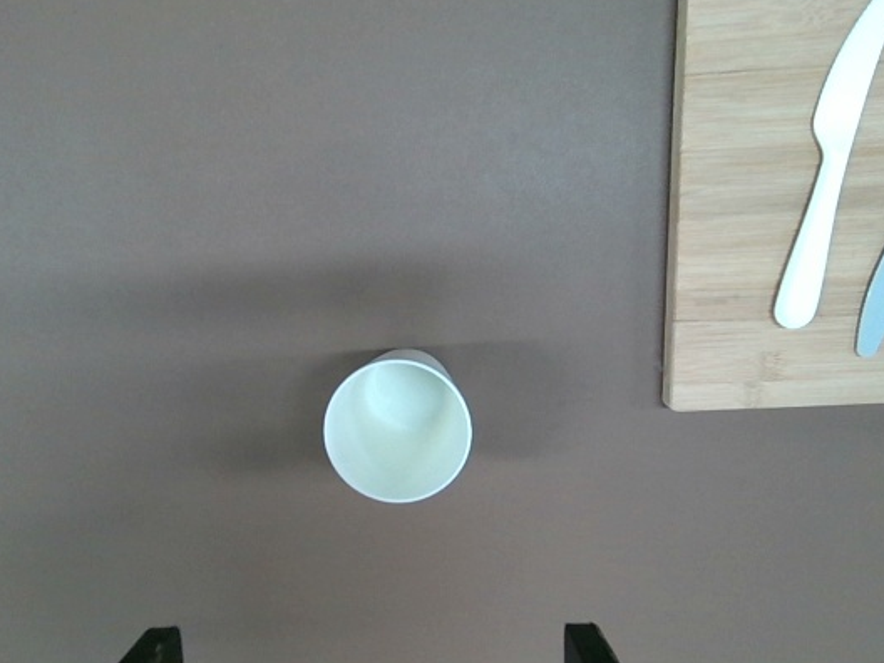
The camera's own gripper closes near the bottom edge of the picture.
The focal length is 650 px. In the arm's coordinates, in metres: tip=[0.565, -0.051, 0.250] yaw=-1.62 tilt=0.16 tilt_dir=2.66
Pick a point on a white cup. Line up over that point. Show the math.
White cup: at (399, 417)
Going straight down, the gripper lands at: (421, 390)
Error right in the picture ≈ -0.014 m
Error up in the picture ≈ -0.018 m
Picture right, in the arm's axes = (cos(yaw), sin(yaw)) = (cos(-1.62), sin(-1.62)) = (-0.049, -0.999)
Picture up, in the arm's axes = (-sin(yaw), cos(yaw)) = (0.999, -0.049)
Move = error right * picture right + error up * picture up = -0.014 * (-0.049, -0.999) + (-0.018) * (0.999, -0.049) = (-0.017, 0.015) m
New position = tip + move = (0.565, -0.051) + (-0.017, 0.015) = (0.548, -0.036) m
Length of the move = sqrt((-0.017)^2 + 0.015^2) = 0.023 m
Lined up before moving (within 0.02 m)? 0.023 >= 0.02, so no
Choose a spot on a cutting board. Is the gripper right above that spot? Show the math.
Cutting board: at (755, 57)
Going straight down, the gripper lands at: (421, 390)
Error right in the picture ≈ 0.177 m
Error up in the picture ≈ 0.183 m
Picture right, in the arm's axes = (cos(yaw), sin(yaw)) = (cos(-1.62), sin(-1.62)) = (-0.049, -0.999)
Picture up, in the arm's axes = (-sin(yaw), cos(yaw)) = (0.999, -0.049)
Move = error right * picture right + error up * picture up = 0.177 * (-0.049, -0.999) + 0.183 * (0.999, -0.049) = (0.174, -0.186) m
New position = tip + move = (0.565, -0.051) + (0.174, -0.186) = (0.739, -0.237) m
Length of the move = sqrt(0.174^2 + (-0.186)^2) = 0.255 m
Lined up (within 0.02 m)? 0.255 >= 0.02, so no
